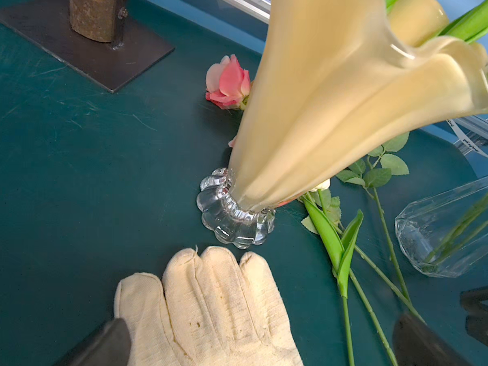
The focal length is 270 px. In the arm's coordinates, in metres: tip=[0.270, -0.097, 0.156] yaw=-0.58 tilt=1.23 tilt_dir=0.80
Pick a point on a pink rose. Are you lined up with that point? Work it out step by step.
Pink rose: at (227, 82)
Spot straight below the gripper: (172, 363)
Error right in the image ≈ 0.004 m
Error up in the image ≈ 0.269 m
Image right, in the arm's axes = (cos(yaw), sin(yaw)) = (cos(-0.58), sin(-0.58)) = (0.836, -0.548)
Image up, in the arm's axes = (-sin(yaw), cos(yaw)) = (0.548, 0.836)
Move = error right × image right + error up × image up = 0.004 × (0.836, -0.548) + 0.269 × (0.548, 0.836) = (0.151, 0.223) m
Target = tip + move = (0.270, -0.097) + (0.151, 0.223) = (0.421, 0.126) m
Length of the move = √(0.151² + 0.223²) = 0.269 m
Lined up (within 0.02 m)? 0.269 ≥ 0.02, so no
